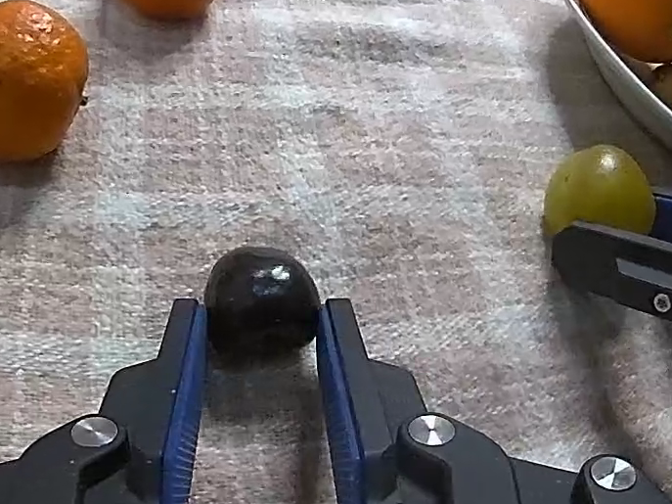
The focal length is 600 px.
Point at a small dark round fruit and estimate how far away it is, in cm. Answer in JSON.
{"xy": [260, 310], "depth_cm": 11.6}
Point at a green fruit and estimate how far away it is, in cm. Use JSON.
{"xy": [601, 190], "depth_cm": 14.9}
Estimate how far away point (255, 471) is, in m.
0.110
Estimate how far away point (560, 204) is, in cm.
15.8
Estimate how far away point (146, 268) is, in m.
0.135
